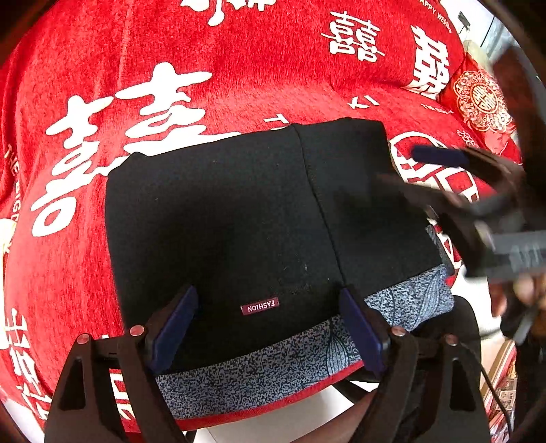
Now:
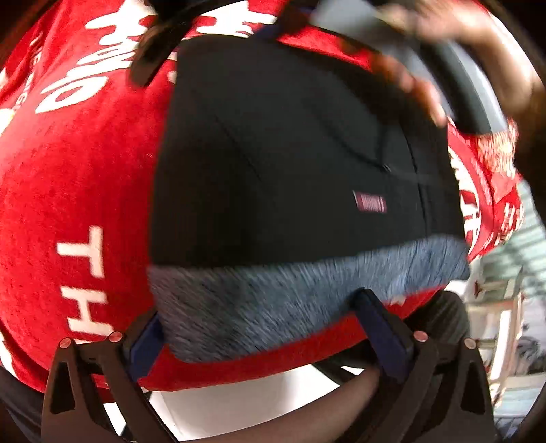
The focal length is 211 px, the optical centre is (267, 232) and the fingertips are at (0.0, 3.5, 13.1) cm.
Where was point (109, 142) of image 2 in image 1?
[92, 271]
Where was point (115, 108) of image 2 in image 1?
[88, 236]
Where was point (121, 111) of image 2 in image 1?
[93, 240]
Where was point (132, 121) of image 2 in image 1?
[101, 250]
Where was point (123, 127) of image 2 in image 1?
[97, 257]
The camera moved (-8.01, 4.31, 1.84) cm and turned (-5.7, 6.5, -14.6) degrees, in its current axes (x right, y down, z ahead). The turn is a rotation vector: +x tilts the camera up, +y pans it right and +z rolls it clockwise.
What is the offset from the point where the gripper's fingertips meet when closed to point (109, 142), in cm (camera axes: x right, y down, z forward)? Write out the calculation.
Same point in image 1: (92, 271)
Lens distortion: too large to triangulate
Depth ≈ 11.4 cm
Right of the camera ≈ -12.0 cm
Down from the camera ≈ -6.7 cm
Offset = (right, down, depth) − fingertips = (-12.0, -6.7, 11.4) − (0.0, 3.5, 13.1) = (-12.0, -10.2, -1.7) cm
Is that point where the fingertips would close? no
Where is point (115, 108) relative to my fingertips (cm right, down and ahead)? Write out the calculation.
Same point in image 1: (88, 236)
Lens distortion: too large to triangulate
Depth ≈ 12.2 cm
Right of the camera ≈ -13.2 cm
Down from the camera ≈ -10.7 cm
Offset = (right, down, depth) − fingertips = (-13.2, -10.7, 12.2) − (0.0, 3.5, 13.1) = (-13.2, -14.2, -0.9) cm
Is that point where the fingertips would close? no
